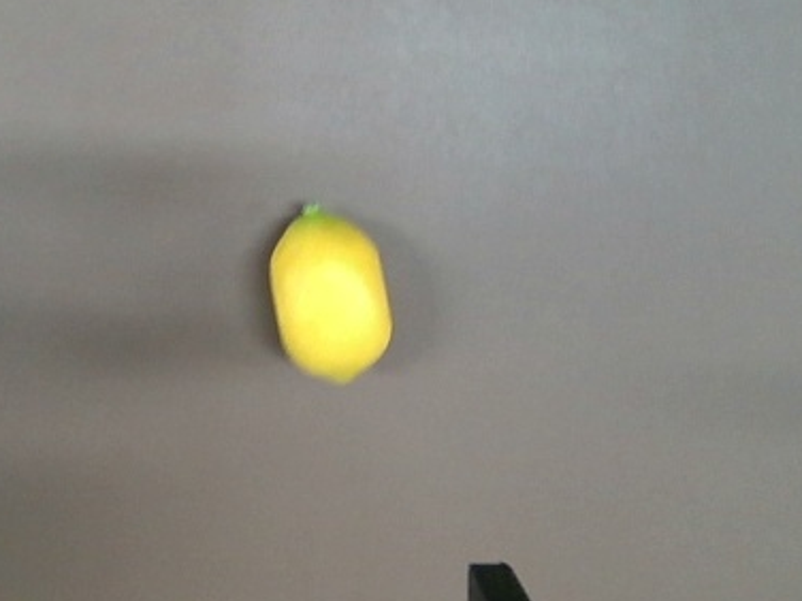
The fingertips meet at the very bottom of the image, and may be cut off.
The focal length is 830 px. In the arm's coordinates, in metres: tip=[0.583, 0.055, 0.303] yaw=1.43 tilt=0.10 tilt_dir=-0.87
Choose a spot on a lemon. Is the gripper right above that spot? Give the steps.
Lemon: pixel (331, 305)
Spot straight below the gripper: (289, 302)
Error right in the picture ≈ 0.020 m
Error up in the picture ≈ -0.001 m
Picture right, in the arm's axes = (cos(yaw), sin(yaw)) = (cos(1.43), sin(1.43)) = (0.140, 0.990)
Picture up, in the arm's axes = (-sin(yaw), cos(yaw)) = (-0.990, 0.140)
Move = error right × picture right + error up × picture up = 0.020 × (0.140, 0.990) + (-0.001) × (-0.990, 0.140) = (0.004, 0.020) m
Target = tip + move = (0.583, 0.055) + (0.004, 0.020) = (0.587, 0.075) m
Length of the move = √(0.004² + 0.020²) = 0.02040 m
Lined up (within 0.02 m)? 0.02040 ≥ 0.02, so no
